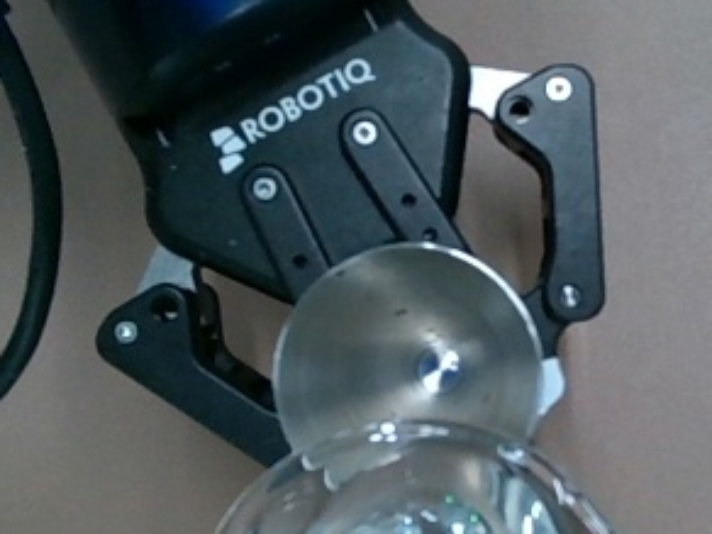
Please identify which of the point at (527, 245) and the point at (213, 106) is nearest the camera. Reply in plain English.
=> Looks like the point at (213, 106).
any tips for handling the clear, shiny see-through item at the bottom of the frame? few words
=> Grip gently, avoid knocking it
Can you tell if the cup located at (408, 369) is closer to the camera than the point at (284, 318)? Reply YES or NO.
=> YES
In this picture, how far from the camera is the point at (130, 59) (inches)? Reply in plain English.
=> It's 6.4 in away.
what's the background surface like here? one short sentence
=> It's a plain, brownish surface.
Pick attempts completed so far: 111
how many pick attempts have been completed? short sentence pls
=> 111 pick attempts have been completed so far.
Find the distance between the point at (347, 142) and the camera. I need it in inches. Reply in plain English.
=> About 6.7 in.
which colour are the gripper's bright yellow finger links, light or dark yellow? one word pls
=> Black
